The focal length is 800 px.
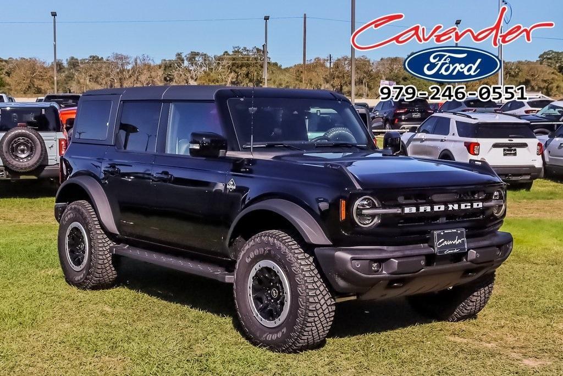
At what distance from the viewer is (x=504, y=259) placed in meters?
5.90

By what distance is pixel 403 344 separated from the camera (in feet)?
19.3

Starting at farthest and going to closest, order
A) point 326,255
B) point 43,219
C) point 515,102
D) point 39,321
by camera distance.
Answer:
1. point 515,102
2. point 43,219
3. point 39,321
4. point 326,255

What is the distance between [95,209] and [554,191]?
1280cm

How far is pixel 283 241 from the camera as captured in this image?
553cm

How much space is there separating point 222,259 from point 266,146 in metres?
0.97

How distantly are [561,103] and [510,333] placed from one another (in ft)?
67.0

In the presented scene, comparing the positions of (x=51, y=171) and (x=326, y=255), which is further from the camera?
(x=51, y=171)

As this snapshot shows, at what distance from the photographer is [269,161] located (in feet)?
19.4

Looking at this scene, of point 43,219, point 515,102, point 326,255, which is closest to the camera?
point 326,255

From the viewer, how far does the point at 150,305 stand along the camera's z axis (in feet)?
23.1

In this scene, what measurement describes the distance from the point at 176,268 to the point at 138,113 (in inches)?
65.3

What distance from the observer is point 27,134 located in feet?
45.2

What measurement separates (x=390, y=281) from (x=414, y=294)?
0.53 m

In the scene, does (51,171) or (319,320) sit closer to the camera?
(319,320)

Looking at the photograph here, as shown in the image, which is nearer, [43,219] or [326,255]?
[326,255]

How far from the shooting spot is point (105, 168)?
7.45 metres

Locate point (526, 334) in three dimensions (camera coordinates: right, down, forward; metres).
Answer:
(1.89, 1.13, 6.15)

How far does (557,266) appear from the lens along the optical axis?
8781 mm

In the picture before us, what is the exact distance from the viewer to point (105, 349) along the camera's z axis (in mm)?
5680

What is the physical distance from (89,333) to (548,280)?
461cm

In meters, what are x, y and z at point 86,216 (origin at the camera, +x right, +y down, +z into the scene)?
(-1.83, 0.27, 7.46)

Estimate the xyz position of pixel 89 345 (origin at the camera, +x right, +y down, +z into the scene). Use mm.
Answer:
(-1390, 1137, 5770)
